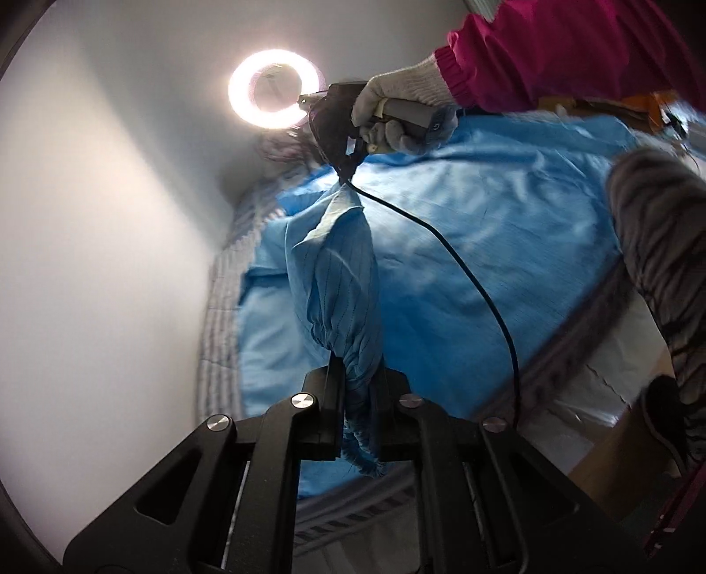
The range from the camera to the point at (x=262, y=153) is 1.274 m.
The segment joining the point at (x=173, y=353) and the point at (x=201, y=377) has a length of 0.072 m.
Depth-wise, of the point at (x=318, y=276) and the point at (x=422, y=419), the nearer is the point at (x=422, y=419).
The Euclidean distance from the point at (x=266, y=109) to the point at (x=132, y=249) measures 0.572 m.
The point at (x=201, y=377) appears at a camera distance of 0.365 m.
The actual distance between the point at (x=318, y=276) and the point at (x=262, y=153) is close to 1.426 m.
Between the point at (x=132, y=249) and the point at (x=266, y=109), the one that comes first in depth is the point at (x=132, y=249).
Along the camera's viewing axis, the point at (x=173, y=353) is 0.374 m out.
